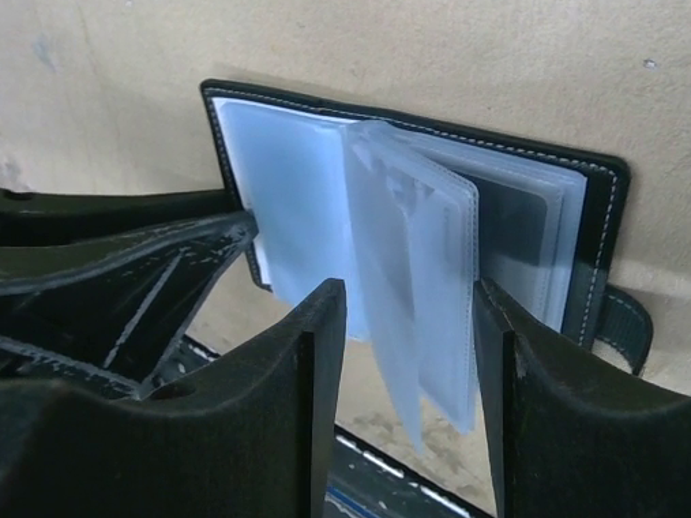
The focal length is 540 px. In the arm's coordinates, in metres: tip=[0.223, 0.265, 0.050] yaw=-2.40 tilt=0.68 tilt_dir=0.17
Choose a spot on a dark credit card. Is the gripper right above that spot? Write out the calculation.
Dark credit card: pixel (519, 237)
Going straight down, the gripper lands at: (429, 270)
Offset right in the image ~ 0.019 m
Offset up in the image ~ 0.009 m
Image right, in the arm's axes = (cos(yaw), sin(yaw)) = (cos(-2.40), sin(-2.40)) = (-0.737, -0.675)
Image up, in the arm's axes = (-sin(yaw), cos(yaw)) = (0.675, -0.737)
Move = offset right * image right + offset up * image up = 0.019 * (-0.737, -0.675) + 0.009 * (0.675, -0.737) = (-0.008, -0.019) m
New position = tip + move = (0.223, 0.265) + (-0.008, -0.019) = (0.215, 0.246) m
Distance to move = sqrt((-0.008)**2 + (-0.019)**2) = 0.021 m
Lined up (within 0.02 m)? 0.021 >= 0.02, so no
